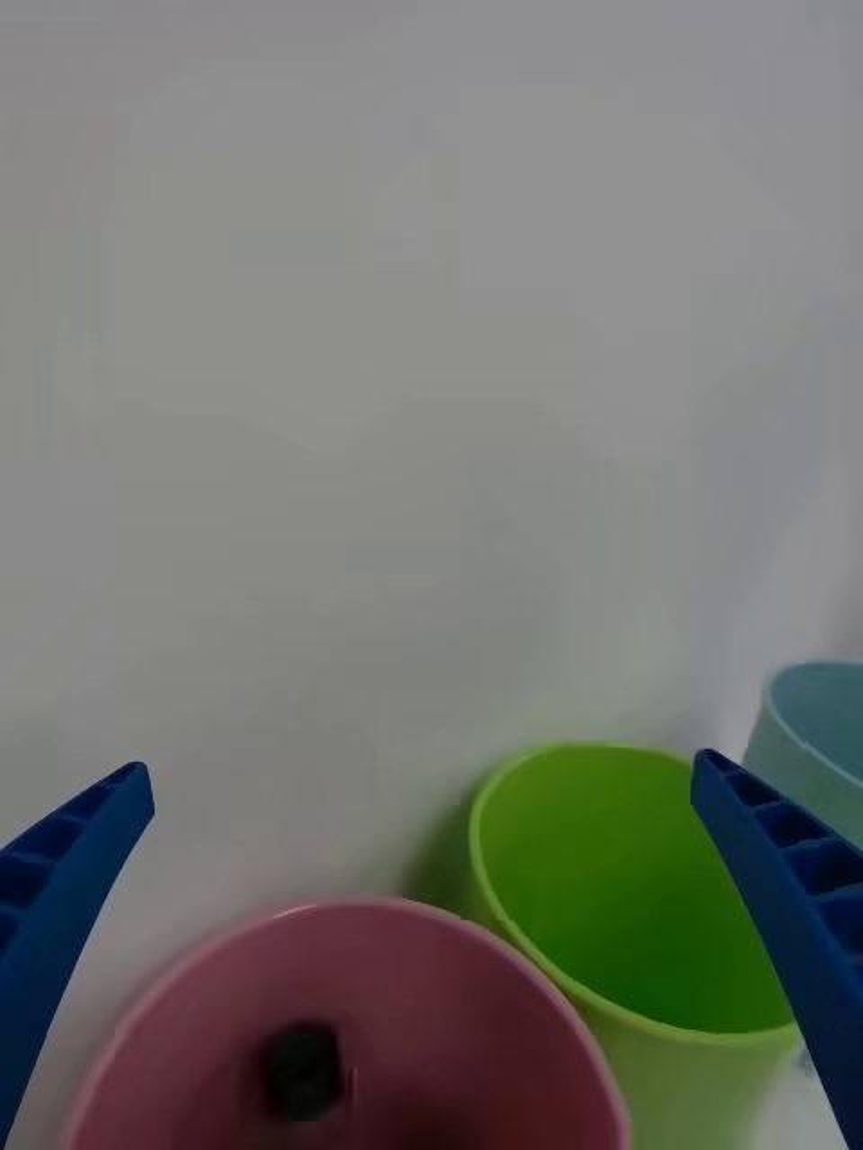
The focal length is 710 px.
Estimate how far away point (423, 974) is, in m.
0.28
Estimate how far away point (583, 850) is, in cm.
39.9
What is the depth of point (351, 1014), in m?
0.29
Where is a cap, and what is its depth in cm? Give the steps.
Location: (302, 1066)
Edges: (260, 1079), (340, 1066)
Apparent span = sqrt((340 - 260)^2 + (1079 - 1066)^2) = 81 px
Physical span ≈ 3.1 cm
Depth = focal length * physical span / apparent span = 710 * 3.1 / 81 = 27.2 cm
